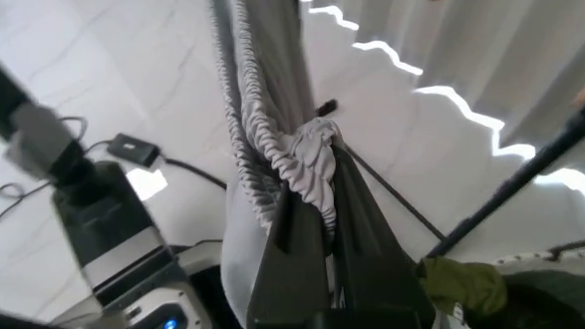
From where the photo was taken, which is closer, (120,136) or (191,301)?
(191,301)

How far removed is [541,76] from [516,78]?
0.101 metres

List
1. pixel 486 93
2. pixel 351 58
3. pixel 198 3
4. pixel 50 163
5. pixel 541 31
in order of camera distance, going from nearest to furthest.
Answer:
1. pixel 50 163
2. pixel 541 31
3. pixel 486 93
4. pixel 351 58
5. pixel 198 3

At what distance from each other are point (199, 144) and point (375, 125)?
0.765 metres

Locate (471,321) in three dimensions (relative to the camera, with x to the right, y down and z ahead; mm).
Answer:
(347, 304, 616)

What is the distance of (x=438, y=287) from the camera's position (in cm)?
60.3

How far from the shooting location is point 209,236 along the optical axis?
46.51 inches

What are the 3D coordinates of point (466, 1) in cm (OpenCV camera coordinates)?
(61.9, -57.9, 112.5)

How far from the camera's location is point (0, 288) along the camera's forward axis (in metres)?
1.151

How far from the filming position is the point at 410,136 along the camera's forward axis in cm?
134.0

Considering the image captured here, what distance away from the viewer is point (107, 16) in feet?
6.443

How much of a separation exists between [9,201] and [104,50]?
0.934 m

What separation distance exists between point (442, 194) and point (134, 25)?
1.912 m

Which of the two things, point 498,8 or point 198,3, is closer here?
point 498,8

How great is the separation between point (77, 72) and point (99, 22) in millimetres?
437

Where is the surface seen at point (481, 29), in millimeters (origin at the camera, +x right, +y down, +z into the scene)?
(695, -496, 1164)

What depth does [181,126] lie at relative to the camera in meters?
1.461

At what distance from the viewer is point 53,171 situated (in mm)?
551

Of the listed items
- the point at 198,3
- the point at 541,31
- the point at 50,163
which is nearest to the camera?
the point at 50,163

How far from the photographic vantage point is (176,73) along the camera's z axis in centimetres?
164.6

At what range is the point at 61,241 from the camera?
1.221 meters

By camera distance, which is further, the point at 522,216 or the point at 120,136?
the point at 120,136

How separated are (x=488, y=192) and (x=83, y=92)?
1923mm
